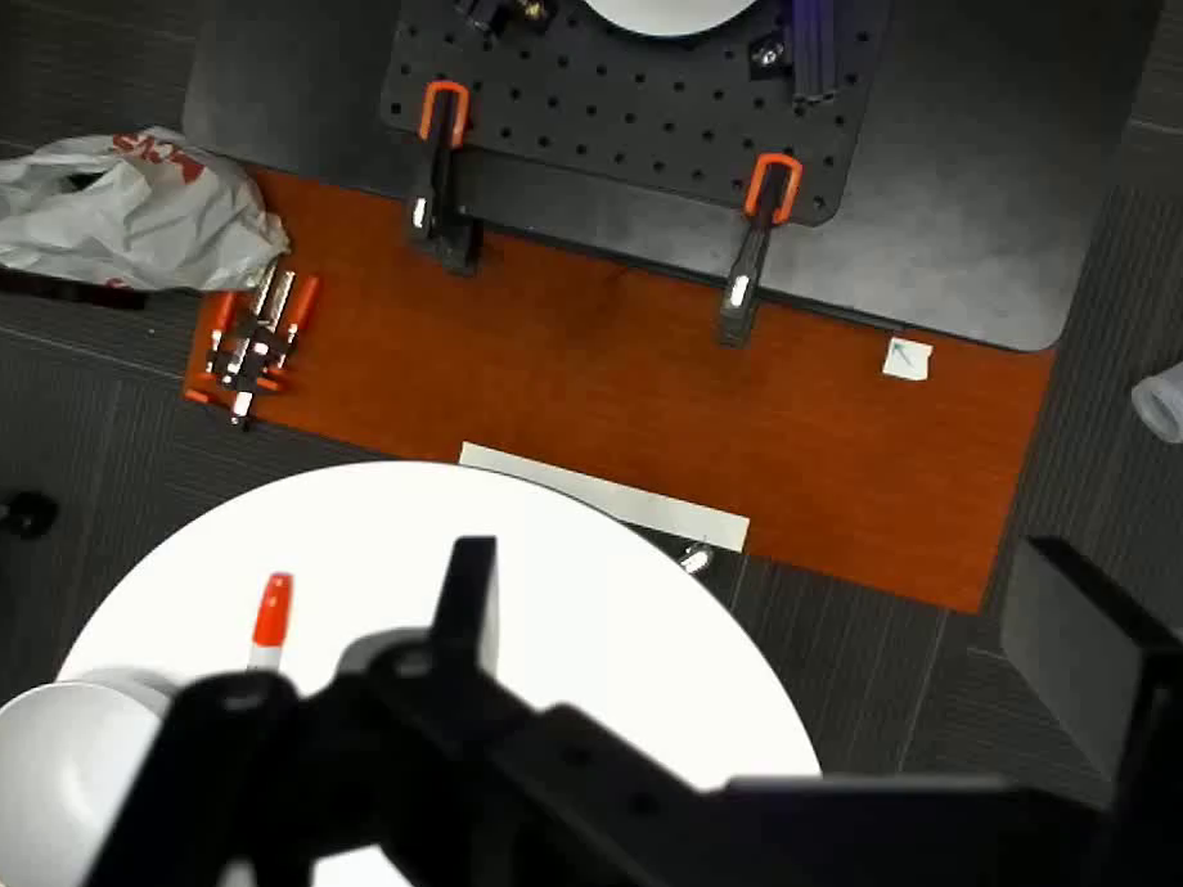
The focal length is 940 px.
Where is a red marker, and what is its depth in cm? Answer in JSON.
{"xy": [277, 593], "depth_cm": 67.5}
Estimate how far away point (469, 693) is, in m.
0.11
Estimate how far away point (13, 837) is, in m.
0.68
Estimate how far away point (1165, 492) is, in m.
1.48
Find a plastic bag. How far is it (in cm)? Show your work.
Location: (122, 210)
Edge pixels: (122, 134), (122, 284)
Span in the image = 284 − 134 = 150 px
Physical span ≈ 24.4 cm
Depth = focal length × physical span ÷ span in the image = 940 × 24.4 ÷ 150 = 152.9 cm
